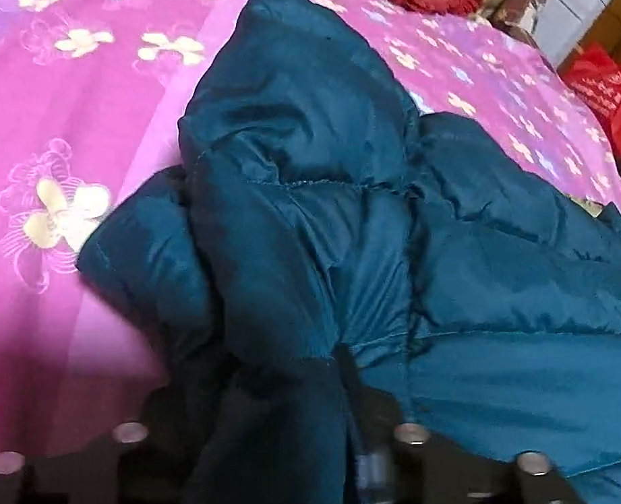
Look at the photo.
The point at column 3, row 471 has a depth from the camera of 5.6cm.
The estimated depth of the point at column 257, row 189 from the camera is 13.2cm.
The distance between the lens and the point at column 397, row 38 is 45.4cm.
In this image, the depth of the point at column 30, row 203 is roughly 13.3cm.
